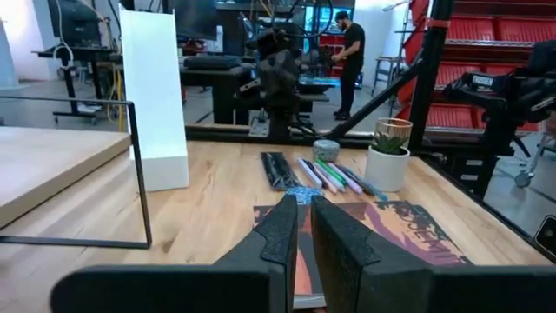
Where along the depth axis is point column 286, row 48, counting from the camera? 59cm, roughly.
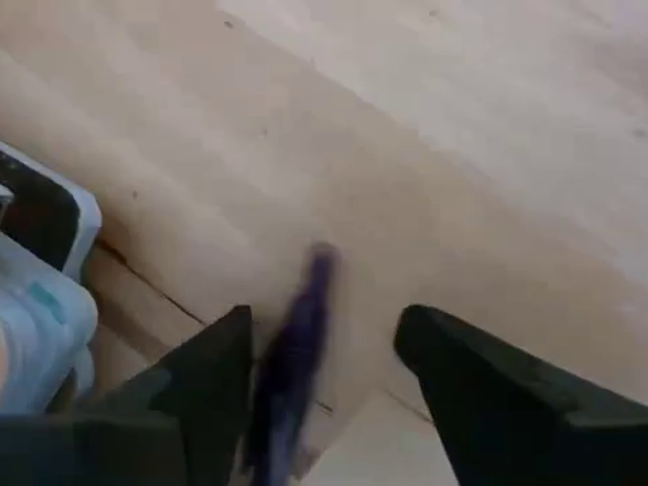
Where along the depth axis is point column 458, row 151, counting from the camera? 11cm, roughly.
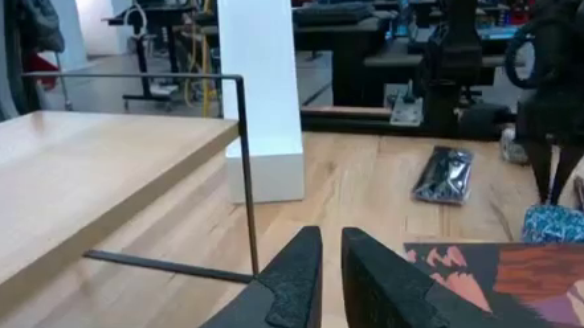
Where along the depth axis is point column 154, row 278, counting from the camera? 39cm, roughly.
